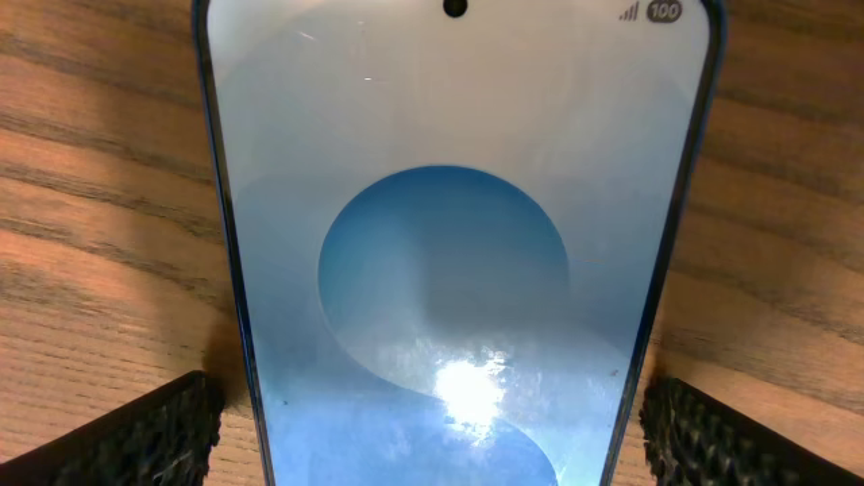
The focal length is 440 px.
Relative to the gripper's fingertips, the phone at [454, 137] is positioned 0.4 centimeters right, 5.7 centimeters up and 0.4 centimeters back.
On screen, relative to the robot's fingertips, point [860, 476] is lower.
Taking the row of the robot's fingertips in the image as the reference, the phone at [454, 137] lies above it.
